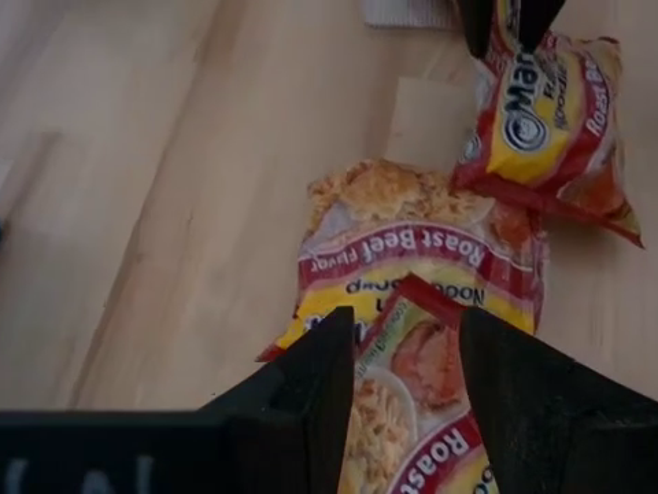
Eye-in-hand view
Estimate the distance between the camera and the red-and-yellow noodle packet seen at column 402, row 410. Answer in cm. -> 18 centimetres
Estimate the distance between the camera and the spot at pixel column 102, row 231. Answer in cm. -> 27 centimetres
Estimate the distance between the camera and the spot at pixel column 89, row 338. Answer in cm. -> 24 centimetres
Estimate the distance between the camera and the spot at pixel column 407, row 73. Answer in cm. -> 29 centimetres
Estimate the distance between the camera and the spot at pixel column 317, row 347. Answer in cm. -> 8 centimetres
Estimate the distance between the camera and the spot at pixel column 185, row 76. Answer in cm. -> 30 centimetres
